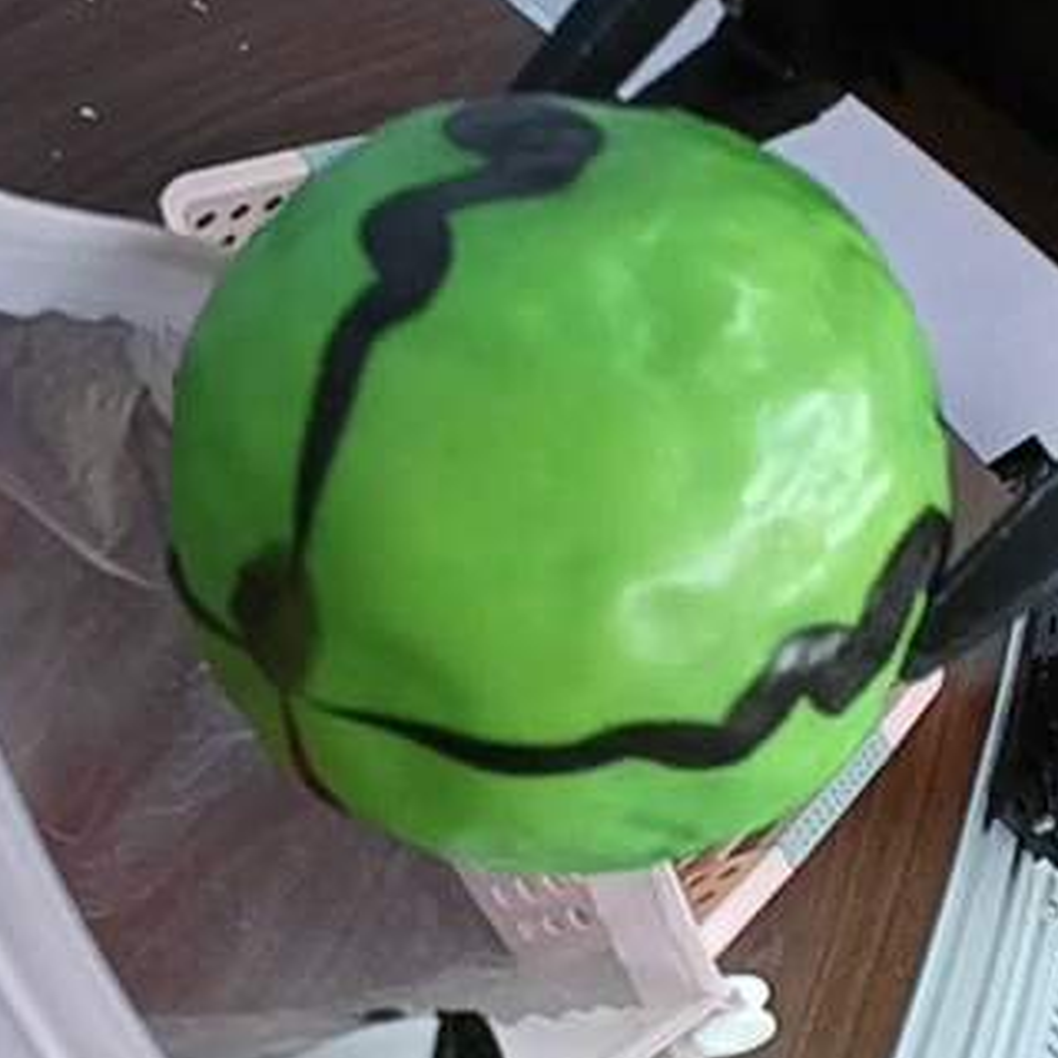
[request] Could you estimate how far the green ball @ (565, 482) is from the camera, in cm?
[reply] About 8.1 cm.
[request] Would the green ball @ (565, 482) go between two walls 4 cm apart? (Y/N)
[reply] N
